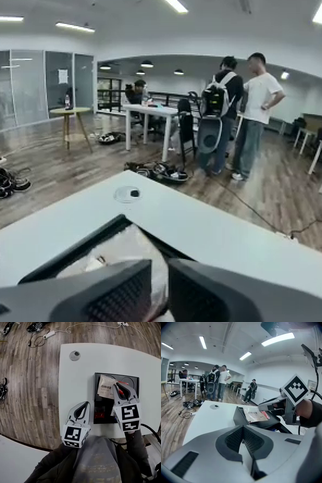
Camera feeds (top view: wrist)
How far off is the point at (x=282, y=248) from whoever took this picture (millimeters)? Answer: 239 millimeters.
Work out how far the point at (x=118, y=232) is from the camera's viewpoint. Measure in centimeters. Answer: 17 centimeters.
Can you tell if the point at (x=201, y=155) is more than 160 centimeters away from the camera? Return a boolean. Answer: True
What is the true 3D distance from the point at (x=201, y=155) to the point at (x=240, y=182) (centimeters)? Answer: 67 centimeters.
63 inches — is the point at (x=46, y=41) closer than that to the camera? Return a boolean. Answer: False
